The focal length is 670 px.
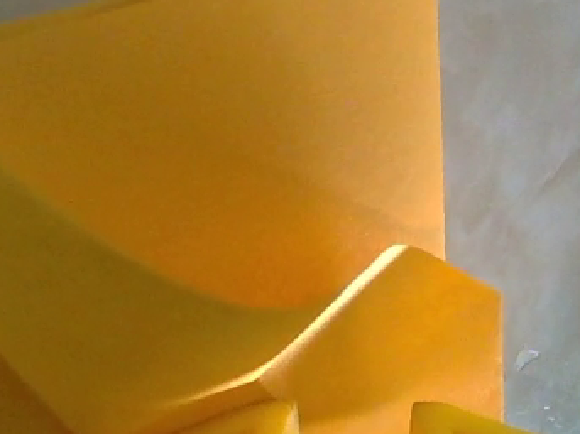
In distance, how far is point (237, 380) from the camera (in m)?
0.08

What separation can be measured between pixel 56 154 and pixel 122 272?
0.01 m

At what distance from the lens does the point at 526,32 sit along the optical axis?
0.12 metres

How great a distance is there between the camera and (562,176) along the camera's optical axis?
0.14 m

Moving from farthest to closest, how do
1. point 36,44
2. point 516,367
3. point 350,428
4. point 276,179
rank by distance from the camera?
point 516,367
point 350,428
point 276,179
point 36,44

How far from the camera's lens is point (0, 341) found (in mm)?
64

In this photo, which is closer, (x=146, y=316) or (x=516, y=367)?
(x=146, y=316)

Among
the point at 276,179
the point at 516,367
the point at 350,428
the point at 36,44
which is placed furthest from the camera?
the point at 516,367

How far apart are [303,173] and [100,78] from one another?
0.03 metres

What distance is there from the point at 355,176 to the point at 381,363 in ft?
0.10

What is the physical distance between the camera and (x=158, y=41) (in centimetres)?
6.5

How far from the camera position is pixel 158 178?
0.07 m

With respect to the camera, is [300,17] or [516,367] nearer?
[300,17]

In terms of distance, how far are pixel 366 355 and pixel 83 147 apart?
5.5cm

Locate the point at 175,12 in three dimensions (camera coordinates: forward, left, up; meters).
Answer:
(0.065, 0.011, 0.020)

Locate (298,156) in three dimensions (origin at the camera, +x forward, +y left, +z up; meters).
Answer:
(0.082, -0.001, 0.008)

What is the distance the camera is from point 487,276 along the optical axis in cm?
13.1

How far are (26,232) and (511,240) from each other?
0.326ft

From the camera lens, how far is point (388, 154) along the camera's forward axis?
0.308 feet

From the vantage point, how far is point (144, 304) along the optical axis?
73 millimetres

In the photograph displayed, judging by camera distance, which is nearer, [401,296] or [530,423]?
[401,296]

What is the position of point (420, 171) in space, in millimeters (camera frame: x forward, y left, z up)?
(101, -20, 7)
